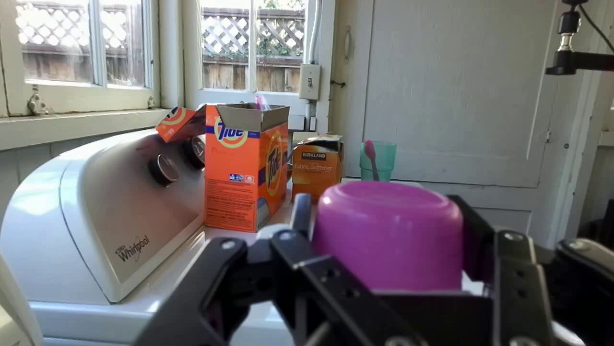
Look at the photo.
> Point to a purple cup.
(389, 240)
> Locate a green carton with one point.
not found
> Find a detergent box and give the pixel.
(233, 185)
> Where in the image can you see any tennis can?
not found
